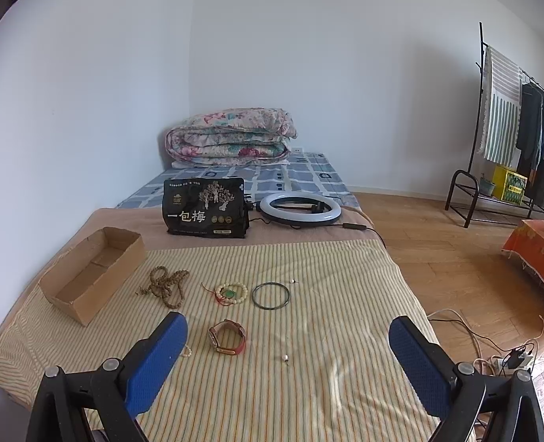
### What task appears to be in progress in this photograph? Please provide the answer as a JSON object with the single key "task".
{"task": "picking up or sorting bracelets and other small items of jewellery"}

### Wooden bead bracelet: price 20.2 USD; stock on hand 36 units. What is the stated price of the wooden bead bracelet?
20.2 USD

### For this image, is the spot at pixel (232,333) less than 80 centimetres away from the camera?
Yes.

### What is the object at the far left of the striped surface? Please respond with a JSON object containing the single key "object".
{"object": "open brown box"}

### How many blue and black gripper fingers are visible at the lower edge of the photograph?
Two gripper fingers

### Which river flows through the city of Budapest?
The Danube flows through Budapest.

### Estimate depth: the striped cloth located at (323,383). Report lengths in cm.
It's roughly 27.6 centimetres from the lens.

